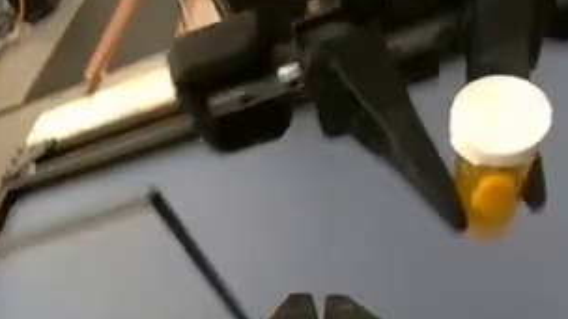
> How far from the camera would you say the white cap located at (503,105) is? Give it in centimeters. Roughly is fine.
16 centimetres.
